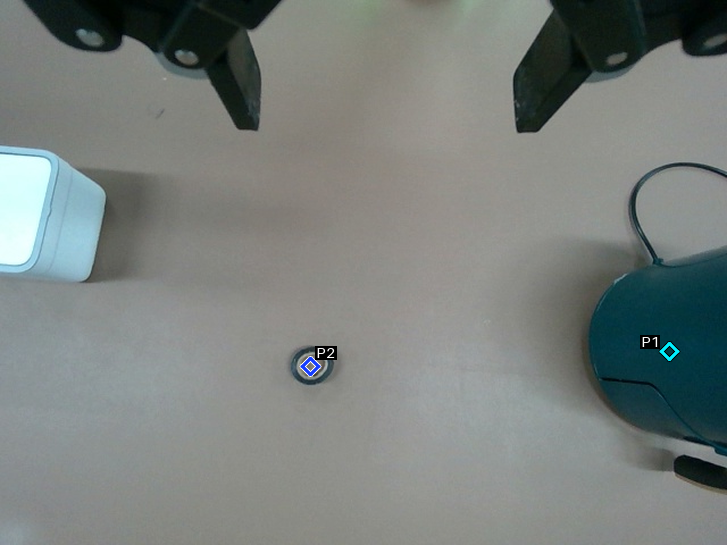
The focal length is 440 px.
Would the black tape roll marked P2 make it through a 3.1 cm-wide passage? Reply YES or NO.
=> NO.
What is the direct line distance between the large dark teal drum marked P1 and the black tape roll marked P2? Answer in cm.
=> Close to 41.5 cm.
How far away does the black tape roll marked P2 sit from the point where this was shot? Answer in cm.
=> Roughly 59.5 cm.
